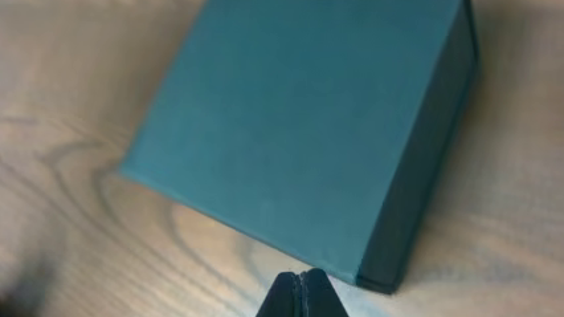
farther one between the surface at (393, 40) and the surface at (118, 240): The surface at (118, 240)
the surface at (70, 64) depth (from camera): 56.8 centimeters
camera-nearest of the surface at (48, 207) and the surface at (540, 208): The surface at (540, 208)
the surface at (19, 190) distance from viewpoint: 52.6 centimeters
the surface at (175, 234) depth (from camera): 38.5 centimeters
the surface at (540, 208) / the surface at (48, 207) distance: 47.7 centimeters
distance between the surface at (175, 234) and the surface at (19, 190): 26.4 centimeters
